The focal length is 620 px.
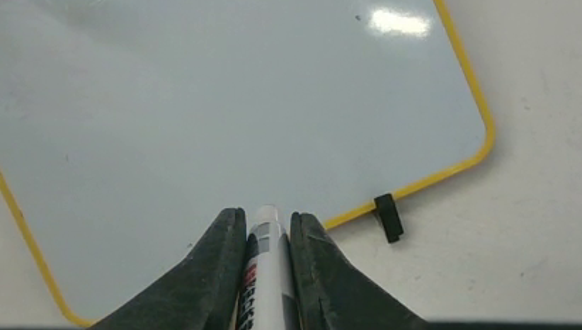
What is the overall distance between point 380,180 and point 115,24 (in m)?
0.22

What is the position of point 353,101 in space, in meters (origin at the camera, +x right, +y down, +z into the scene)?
(0.044, -0.046, 0.440)

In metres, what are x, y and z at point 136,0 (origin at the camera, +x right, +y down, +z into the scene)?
(-0.107, -0.114, 0.421)

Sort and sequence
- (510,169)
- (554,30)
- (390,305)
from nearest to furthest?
(390,305) → (510,169) → (554,30)

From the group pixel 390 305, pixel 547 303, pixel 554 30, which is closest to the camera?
pixel 390 305

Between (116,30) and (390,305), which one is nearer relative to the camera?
(390,305)

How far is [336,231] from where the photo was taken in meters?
0.47

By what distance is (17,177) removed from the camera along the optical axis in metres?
0.43

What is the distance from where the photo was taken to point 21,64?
423 millimetres

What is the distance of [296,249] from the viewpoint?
11.6 cm

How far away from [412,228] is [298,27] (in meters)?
0.17

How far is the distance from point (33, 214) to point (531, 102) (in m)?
0.39

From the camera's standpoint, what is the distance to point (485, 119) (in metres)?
0.45

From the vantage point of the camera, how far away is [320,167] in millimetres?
448

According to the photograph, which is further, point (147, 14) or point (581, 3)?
point (581, 3)

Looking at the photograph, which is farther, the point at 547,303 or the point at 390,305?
the point at 547,303

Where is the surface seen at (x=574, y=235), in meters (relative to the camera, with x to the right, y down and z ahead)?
(0.196, 0.049, 0.430)

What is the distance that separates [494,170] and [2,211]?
435 mm

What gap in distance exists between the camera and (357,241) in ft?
1.53

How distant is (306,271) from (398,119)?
13.89 inches

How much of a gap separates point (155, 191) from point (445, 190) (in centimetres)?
21.6

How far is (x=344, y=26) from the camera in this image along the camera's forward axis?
432 mm

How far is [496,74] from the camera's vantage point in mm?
504
